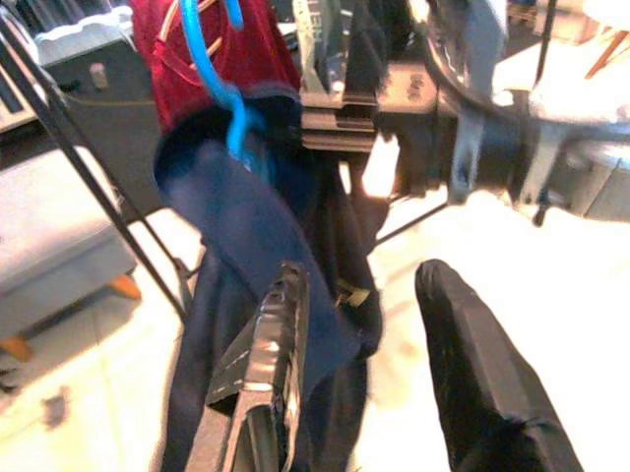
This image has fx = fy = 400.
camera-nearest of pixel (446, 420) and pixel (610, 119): pixel (446, 420)
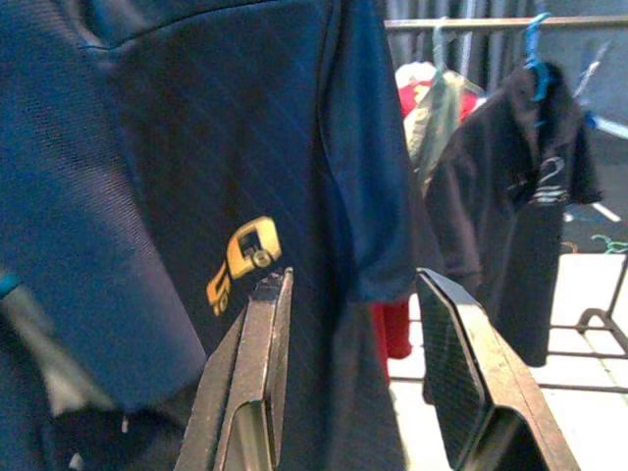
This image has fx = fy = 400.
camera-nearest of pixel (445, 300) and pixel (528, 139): pixel (445, 300)
